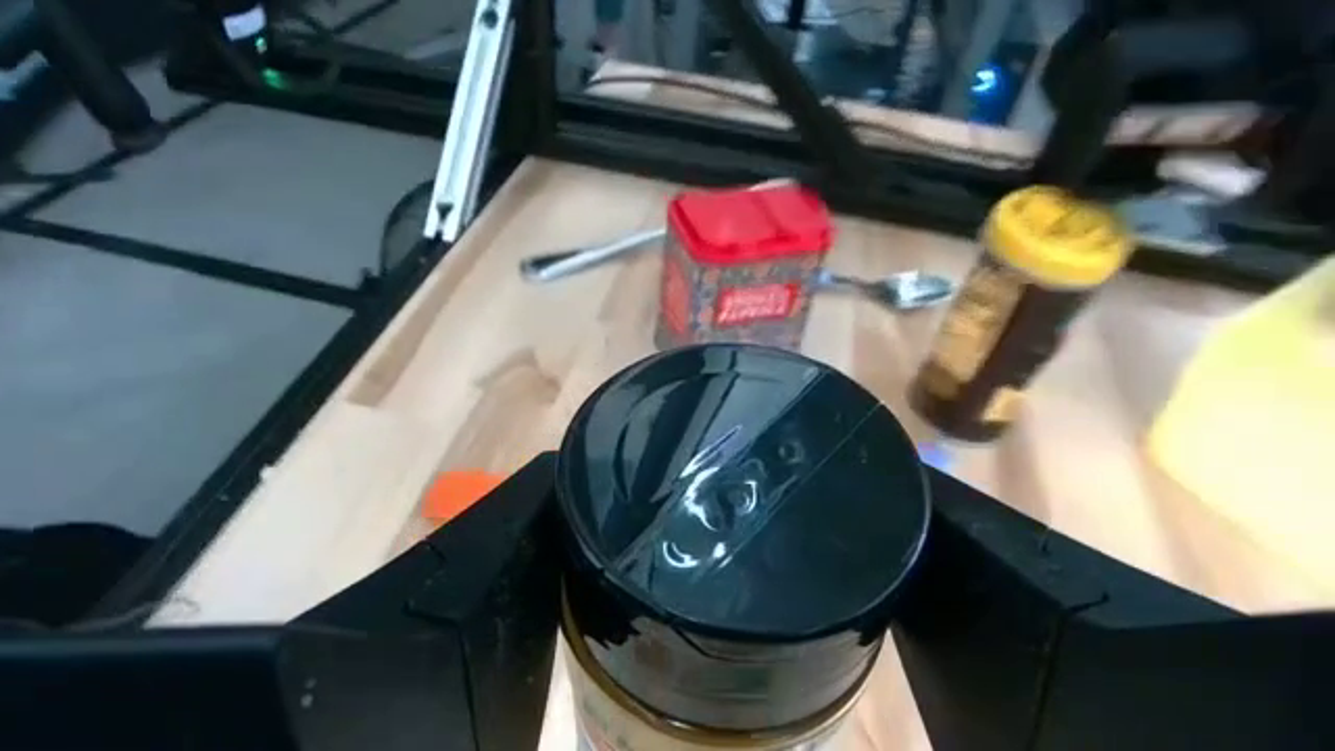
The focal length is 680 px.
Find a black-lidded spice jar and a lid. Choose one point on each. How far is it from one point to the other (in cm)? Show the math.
Black-lidded spice jar: pixel (743, 482), depth ≈ 8.3 cm
Lid: pixel (739, 226), depth ≈ 28.3 cm
Gap in the image plane ≈ 7.7 cm
Depth gap = 28.3 − 8.3 = 20.0 cm
Distance = √(gap in the image plane² + depth gap²) = √(7.7² + 20.0²) = 21.4 cm
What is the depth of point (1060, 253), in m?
0.243
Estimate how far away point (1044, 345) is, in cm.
27.0
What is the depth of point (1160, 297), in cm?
41.1
